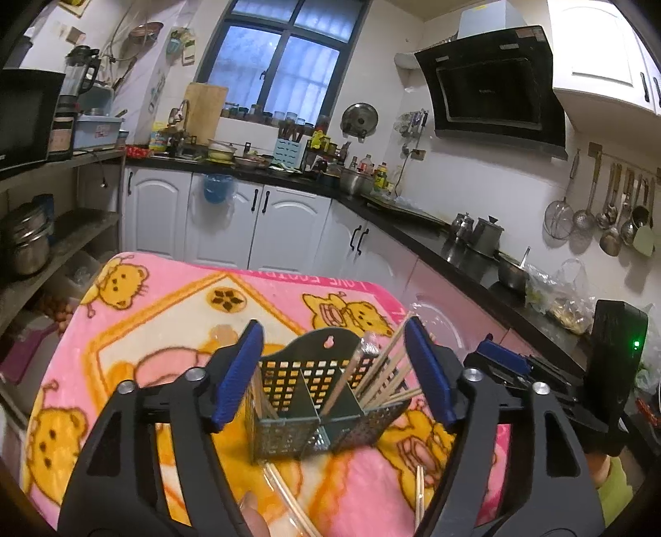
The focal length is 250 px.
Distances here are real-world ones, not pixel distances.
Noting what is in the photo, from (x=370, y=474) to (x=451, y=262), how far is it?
565 millimetres

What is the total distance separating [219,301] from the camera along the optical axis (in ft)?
1.608

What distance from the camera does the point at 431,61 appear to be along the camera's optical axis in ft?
3.350

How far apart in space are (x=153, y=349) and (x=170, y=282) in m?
0.205

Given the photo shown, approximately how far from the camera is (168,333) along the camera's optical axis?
35.8 cm

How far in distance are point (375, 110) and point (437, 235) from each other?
1323 mm

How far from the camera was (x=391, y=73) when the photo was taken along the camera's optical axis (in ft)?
5.569

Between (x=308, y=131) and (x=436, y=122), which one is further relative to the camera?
(x=308, y=131)

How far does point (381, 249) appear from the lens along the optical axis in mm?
989

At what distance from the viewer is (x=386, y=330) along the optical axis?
1.898 ft

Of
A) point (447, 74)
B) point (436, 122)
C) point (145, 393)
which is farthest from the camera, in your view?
point (436, 122)

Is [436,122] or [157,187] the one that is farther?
[436,122]

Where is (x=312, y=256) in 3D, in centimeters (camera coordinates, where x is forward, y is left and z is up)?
(159.3, 11.3, 3.9)

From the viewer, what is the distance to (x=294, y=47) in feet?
4.940

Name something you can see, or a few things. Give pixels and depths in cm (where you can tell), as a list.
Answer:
- perforated metal utensil holder (314,396)
- pink bear-print blanket (173,314): 40.5 cm

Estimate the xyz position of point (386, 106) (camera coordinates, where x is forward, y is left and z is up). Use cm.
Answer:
(181.0, -46.8, 131.1)

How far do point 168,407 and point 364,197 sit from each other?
129.2 cm

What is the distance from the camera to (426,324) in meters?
0.710
